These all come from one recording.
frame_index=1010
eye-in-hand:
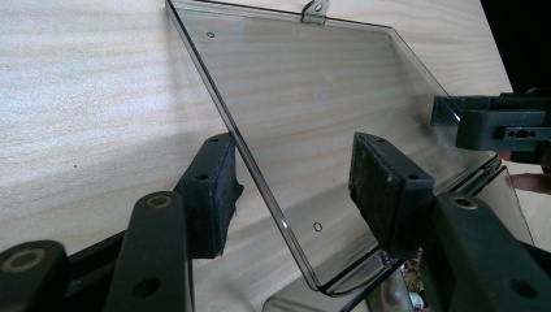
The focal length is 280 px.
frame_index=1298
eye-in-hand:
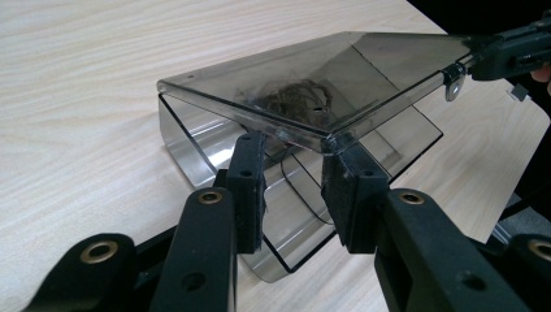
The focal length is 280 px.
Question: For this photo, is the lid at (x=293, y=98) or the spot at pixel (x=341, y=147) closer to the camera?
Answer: The spot at pixel (x=341, y=147) is nearer the lens.

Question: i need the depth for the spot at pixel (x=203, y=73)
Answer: Somewhere near 7.2 inches.

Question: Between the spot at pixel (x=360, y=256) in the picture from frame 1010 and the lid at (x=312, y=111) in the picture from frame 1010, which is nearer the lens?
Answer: The spot at pixel (x=360, y=256) in the picture from frame 1010, it seems.

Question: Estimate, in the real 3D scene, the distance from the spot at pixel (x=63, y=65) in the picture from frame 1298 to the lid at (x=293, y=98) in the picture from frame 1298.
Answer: Around 7.2 inches.

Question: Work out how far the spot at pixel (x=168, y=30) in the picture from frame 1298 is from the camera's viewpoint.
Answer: Close to 10.3 inches.

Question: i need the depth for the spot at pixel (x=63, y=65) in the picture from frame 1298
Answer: The spot at pixel (x=63, y=65) in the picture from frame 1298 sits about 8.1 inches away.

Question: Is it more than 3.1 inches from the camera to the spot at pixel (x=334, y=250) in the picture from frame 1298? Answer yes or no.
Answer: yes

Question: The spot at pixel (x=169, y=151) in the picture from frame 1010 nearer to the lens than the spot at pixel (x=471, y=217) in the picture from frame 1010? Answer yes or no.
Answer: no

